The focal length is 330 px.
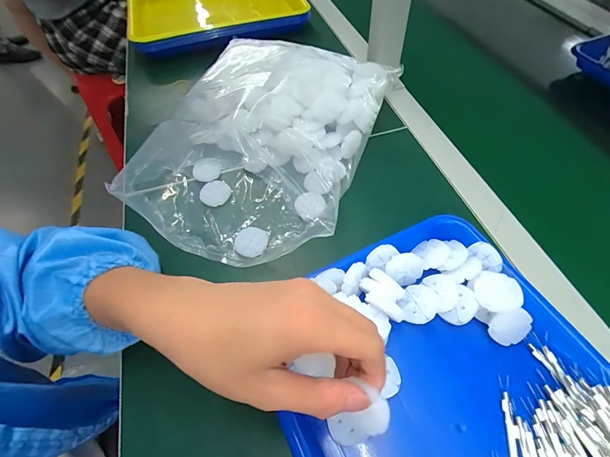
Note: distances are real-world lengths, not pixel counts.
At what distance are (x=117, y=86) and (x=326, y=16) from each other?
2.600 ft

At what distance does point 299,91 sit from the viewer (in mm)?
444

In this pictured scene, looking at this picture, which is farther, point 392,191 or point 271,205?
point 392,191

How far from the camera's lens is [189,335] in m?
0.20

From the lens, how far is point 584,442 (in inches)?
9.76

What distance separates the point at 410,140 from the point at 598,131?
1.359ft

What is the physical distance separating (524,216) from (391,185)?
1.541 feet

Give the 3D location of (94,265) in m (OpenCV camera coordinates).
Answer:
(-0.173, 0.031, 0.275)

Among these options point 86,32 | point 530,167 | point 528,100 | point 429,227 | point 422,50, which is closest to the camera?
point 429,227

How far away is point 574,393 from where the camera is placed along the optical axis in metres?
0.26

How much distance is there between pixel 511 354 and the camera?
0.28 m

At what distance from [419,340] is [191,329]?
19.6cm

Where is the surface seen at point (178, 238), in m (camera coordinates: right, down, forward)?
(-0.143, 0.011, 0.379)

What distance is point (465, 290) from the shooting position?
29.9cm

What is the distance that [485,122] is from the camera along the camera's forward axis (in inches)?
25.05

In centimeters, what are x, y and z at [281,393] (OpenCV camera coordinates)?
(-1.4, 9.4, 19.1)

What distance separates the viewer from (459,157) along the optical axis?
65.9 centimetres

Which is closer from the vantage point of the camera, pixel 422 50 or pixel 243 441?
pixel 243 441

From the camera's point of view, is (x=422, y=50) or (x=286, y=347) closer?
(x=286, y=347)

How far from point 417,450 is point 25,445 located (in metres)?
0.29

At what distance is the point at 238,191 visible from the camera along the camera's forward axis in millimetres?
427

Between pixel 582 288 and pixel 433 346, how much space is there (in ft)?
2.14

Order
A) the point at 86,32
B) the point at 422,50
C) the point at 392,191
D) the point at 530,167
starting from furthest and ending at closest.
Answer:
1. the point at 86,32
2. the point at 530,167
3. the point at 422,50
4. the point at 392,191
